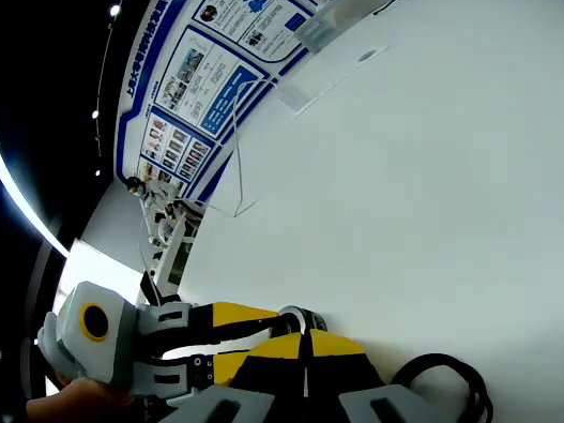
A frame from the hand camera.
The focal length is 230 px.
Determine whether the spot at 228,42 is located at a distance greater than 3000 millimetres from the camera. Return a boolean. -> false
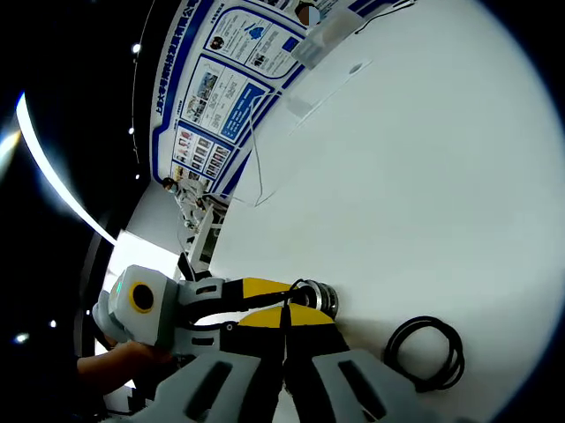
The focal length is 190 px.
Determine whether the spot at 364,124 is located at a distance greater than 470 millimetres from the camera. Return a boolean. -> false
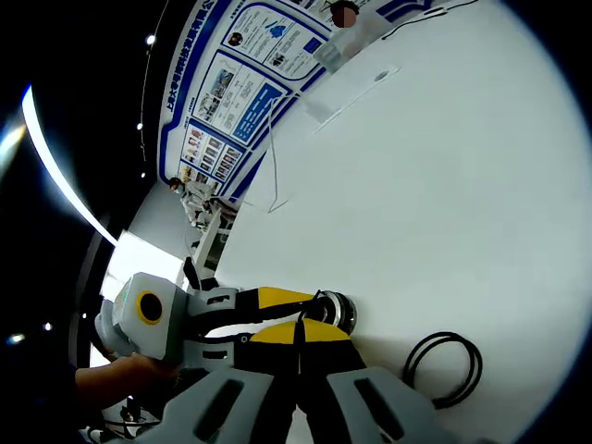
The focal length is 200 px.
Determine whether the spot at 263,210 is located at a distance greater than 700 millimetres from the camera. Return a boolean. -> false
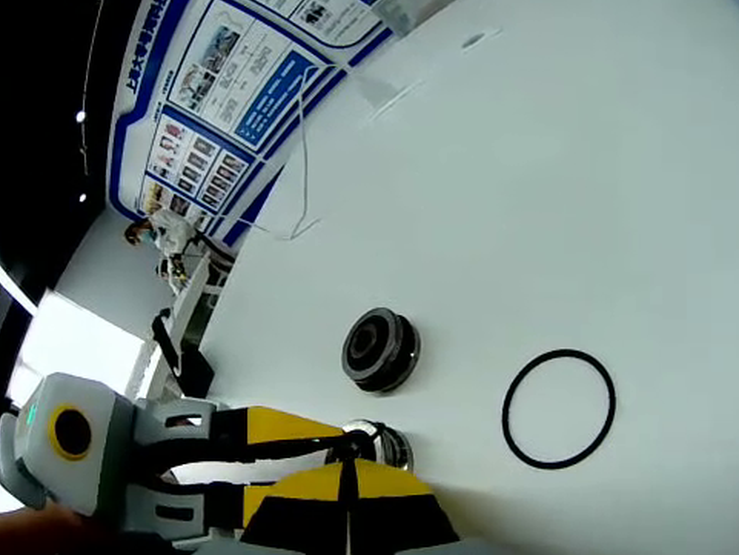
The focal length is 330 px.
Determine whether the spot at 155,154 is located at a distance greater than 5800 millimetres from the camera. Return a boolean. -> false
